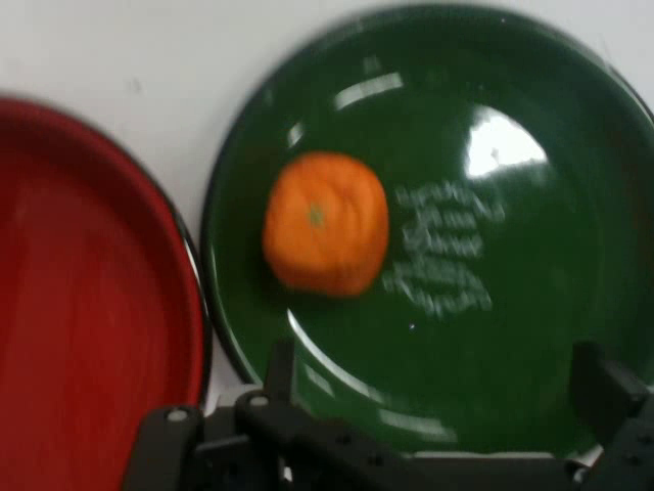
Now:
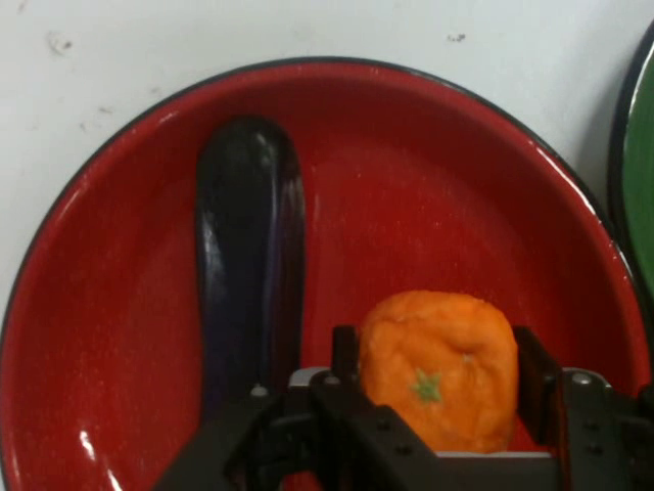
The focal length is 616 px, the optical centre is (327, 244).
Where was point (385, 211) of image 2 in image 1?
[57, 224]
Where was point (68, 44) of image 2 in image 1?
out of view
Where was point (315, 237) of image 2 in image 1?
out of view
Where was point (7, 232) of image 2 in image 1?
out of view
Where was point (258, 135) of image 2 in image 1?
out of view
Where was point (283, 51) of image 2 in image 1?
out of view
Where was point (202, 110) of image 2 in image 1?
out of view
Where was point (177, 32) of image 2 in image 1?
out of view
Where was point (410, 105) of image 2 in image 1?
[66, 143]
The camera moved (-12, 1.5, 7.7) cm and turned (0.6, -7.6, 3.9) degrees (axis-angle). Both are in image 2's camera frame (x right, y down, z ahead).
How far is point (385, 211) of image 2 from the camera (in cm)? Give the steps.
In image 1: (57, 224)
Lens distortion: small
Corrected for the turn = (57, 224) rotated by (-0.6, 7.6, -3.9) degrees = (149, 246)
Parallax in x = 149 − 385 = -236 px
Pixels from centre = 149 − 327 = -178 px
Depth = (focal length × move right − pixels from centre × move ahead) ÷ parallax = (616 × (-12) − (-178) × 7.7) ÷ (-236) = (-7392 − (-1370.6)) ÷ (-236) = -6021.4 ÷ (-236) = 25.5 cm
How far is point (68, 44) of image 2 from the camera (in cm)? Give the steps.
In image 1: out of view, so can't triangulate
Estimated depth ≈ 30.6 cm
